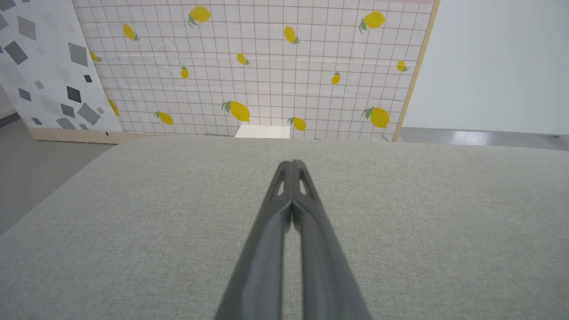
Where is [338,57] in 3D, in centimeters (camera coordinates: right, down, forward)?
(20.3, -35.4, 80.7)

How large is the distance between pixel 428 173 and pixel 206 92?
0.845m

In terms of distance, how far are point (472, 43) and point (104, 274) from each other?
134.4 cm

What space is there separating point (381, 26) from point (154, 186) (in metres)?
0.832

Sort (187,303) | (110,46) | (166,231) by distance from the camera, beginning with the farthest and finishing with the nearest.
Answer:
(110,46) → (166,231) → (187,303)

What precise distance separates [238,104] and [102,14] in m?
0.581

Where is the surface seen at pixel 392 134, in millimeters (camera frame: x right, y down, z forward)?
(485, -80, 964)

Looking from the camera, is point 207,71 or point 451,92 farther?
point 451,92

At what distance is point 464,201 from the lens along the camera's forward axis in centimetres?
29.0

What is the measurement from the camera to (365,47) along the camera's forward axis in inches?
30.84

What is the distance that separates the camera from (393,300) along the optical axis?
192 mm

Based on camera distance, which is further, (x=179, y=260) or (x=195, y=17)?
(x=195, y=17)

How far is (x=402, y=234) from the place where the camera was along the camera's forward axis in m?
0.246

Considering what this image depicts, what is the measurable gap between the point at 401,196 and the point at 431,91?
97.3cm

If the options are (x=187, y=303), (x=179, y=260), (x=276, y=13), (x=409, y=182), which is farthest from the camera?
(x=276, y=13)

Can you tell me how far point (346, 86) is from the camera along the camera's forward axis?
862mm

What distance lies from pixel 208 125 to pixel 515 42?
1.394 m

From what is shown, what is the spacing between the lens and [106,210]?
28.7 cm

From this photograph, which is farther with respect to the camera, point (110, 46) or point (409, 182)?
point (110, 46)

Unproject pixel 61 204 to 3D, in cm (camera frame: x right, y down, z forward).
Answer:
(-32.0, 7.5, 30.1)

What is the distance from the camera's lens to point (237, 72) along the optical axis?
0.861 metres

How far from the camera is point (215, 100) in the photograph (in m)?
0.932

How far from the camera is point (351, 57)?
0.804 meters
